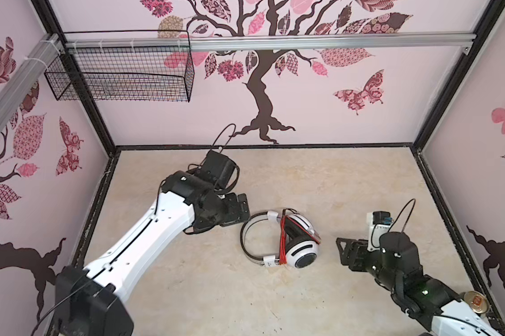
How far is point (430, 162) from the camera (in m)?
1.230
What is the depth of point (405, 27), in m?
0.932
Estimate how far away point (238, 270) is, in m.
0.928
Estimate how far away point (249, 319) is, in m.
0.844
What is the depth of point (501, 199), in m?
0.812
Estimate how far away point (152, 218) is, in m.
0.508
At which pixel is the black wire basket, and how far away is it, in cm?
(108, 76), 122.7 cm
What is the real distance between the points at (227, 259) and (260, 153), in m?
0.424
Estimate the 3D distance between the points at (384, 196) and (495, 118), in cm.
37.7
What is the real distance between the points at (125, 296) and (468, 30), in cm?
111.3
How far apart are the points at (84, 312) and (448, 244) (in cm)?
99.0
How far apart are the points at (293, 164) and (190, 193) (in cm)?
68.9
